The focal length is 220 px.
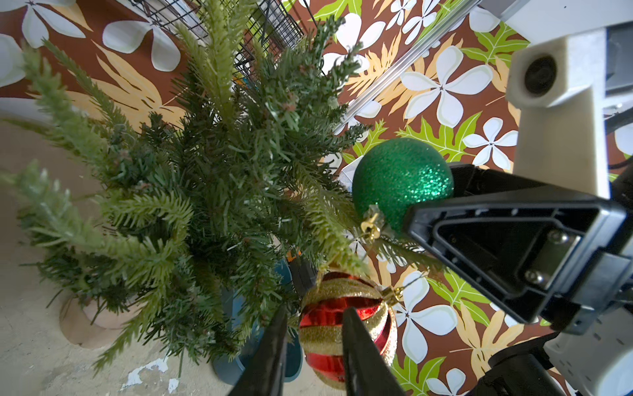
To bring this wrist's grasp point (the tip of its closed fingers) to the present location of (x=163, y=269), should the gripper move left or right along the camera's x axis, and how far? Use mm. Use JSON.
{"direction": "left", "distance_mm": 92}

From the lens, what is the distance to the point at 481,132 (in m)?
0.685

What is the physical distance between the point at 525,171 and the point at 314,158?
0.149 metres

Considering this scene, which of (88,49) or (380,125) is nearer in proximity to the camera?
(88,49)

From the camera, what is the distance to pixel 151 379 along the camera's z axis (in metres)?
0.281

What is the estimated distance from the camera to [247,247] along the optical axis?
0.611 feet

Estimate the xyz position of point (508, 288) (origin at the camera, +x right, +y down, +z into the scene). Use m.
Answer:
(0.097, 0.044, 0.111)

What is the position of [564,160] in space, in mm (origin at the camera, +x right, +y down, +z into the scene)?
(144, -19, 127)

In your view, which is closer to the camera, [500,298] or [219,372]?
[500,298]

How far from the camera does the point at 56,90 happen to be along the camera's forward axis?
0.290 feet

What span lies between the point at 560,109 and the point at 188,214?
22.9cm

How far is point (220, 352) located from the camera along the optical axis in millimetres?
168

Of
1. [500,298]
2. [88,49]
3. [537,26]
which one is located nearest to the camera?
[500,298]

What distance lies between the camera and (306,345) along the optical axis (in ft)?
0.479

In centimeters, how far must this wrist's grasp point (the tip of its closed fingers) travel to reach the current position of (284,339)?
1.9

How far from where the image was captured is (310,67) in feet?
0.461

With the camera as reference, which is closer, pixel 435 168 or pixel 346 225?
pixel 435 168

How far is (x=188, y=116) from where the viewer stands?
0.213 metres

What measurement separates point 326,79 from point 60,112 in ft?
0.403

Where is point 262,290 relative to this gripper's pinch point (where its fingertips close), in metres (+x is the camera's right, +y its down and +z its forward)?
(-0.036, 0.011, 0.057)

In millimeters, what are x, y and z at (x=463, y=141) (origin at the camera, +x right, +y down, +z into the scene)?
(471, -162, 703)

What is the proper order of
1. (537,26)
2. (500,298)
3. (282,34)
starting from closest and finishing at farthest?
(500,298)
(282,34)
(537,26)

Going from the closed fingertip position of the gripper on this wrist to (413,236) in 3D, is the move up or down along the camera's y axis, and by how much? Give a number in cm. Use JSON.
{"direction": "up", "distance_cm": 3.1}

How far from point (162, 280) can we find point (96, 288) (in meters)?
0.034

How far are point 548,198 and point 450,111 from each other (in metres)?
0.758

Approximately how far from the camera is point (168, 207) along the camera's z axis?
0.415ft

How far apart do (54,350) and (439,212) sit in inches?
15.24
